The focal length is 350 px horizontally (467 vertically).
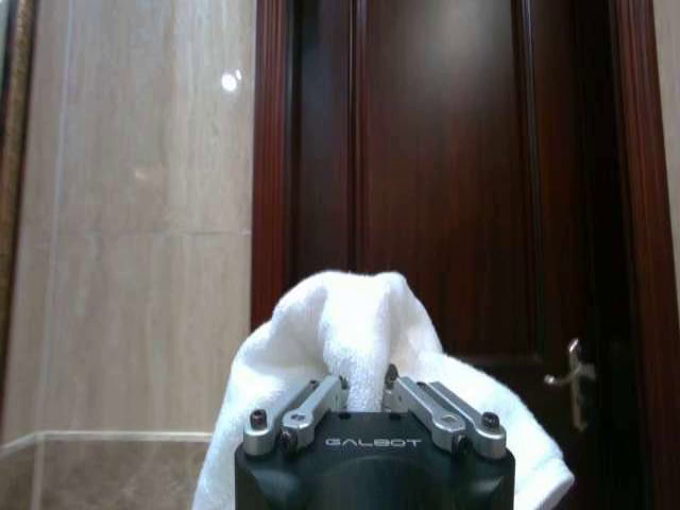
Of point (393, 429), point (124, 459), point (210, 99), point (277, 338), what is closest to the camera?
point (393, 429)

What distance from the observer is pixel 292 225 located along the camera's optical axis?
0.704 meters

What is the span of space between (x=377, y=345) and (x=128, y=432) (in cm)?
63.7

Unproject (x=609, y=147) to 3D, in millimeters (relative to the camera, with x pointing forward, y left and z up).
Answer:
(738, -577, 184)

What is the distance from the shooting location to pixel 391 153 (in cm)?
78.8

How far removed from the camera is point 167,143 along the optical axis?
0.716 m

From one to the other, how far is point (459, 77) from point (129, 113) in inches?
28.89

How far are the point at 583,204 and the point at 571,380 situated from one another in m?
0.298

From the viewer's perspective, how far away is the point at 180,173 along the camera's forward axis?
0.708 m

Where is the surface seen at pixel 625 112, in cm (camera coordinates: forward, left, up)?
(70.8, -58.7, 23.1)

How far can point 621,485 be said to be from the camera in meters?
0.690

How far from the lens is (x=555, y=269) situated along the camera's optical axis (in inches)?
30.20

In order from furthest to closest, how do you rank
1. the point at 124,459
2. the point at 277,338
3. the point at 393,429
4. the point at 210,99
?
the point at 210,99, the point at 124,459, the point at 277,338, the point at 393,429

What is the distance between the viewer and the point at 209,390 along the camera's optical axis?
0.649 metres

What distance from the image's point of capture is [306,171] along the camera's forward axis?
78.3cm

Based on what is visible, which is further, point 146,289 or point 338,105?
point 338,105

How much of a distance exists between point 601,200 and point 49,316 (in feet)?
3.765

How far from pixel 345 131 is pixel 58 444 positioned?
0.720 m

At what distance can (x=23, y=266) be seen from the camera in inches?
23.99

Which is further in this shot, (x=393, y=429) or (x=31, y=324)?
(x=31, y=324)

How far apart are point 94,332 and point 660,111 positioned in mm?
1161

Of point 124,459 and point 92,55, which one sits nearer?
point 124,459

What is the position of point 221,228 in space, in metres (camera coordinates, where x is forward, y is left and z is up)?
(0.693, 0.241, 0.048)
